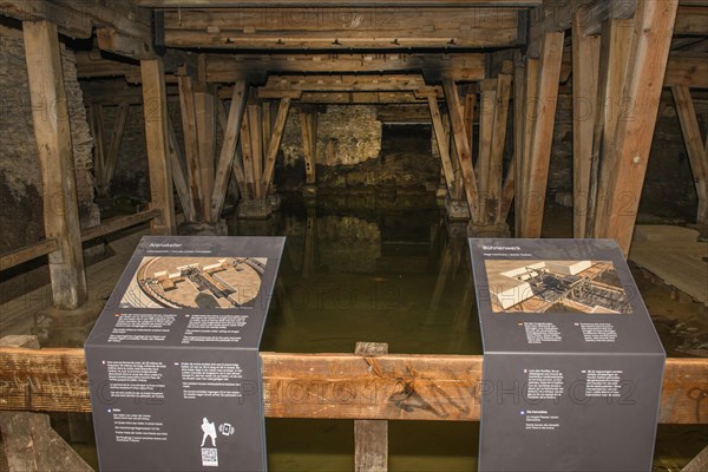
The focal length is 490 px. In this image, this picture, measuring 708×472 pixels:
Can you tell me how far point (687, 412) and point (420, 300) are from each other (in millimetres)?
3793

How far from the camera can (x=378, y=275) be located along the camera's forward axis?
6.43 metres

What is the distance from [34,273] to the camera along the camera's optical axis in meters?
5.56

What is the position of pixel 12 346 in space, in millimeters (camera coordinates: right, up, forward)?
(-1293, -418, 1862)

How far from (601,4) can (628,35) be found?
1.20 feet

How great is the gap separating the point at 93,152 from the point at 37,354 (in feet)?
38.9

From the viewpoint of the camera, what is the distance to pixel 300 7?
5266mm

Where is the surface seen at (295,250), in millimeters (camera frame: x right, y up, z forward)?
(-926, -234, 7797)

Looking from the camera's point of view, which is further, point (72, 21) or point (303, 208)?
point (303, 208)

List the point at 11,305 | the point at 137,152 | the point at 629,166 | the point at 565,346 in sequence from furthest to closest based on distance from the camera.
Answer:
the point at 137,152 > the point at 11,305 > the point at 629,166 > the point at 565,346

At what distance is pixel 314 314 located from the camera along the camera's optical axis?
16.4ft

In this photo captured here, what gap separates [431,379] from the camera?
1.77 meters

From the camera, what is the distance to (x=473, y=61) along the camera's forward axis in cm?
705

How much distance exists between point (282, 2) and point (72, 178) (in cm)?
244

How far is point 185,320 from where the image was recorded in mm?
1804

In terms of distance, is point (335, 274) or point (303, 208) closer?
point (335, 274)

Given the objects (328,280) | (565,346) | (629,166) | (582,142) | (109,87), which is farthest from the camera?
(109,87)

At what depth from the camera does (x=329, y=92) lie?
11867mm

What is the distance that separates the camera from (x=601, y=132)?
3.21 meters

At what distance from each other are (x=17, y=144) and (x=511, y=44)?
5604 millimetres

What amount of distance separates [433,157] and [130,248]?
1082 centimetres

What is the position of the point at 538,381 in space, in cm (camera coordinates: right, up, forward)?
(63, -50, 169)

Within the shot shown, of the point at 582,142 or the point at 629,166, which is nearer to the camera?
the point at 629,166
